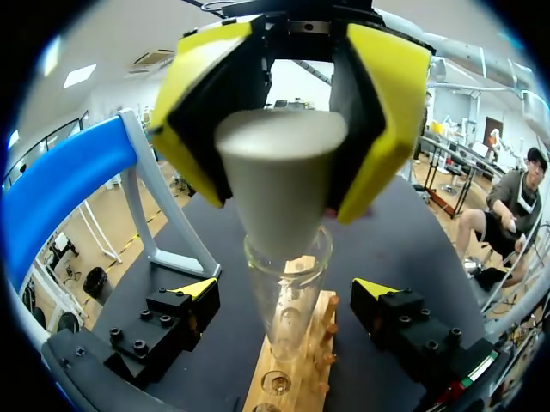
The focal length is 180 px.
**Roughly how far is point (x=430, y=275) from point (x=388, y=252) in the actual scene, in cm?**
Approximately 9.8 cm.

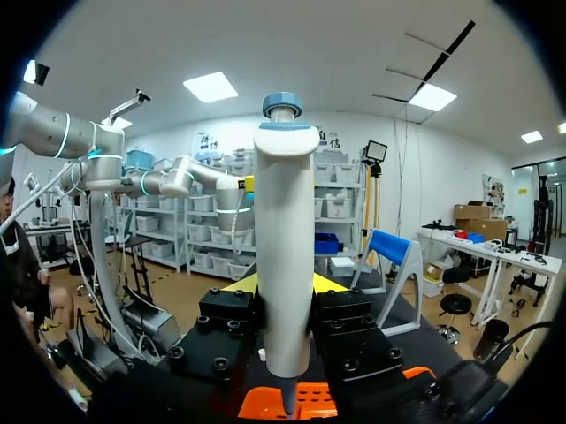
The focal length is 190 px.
**Roughly how far is point (x=438, y=258) from point (x=240, y=102) in the actual scene, in cm?**
Approximately 421.3 cm.

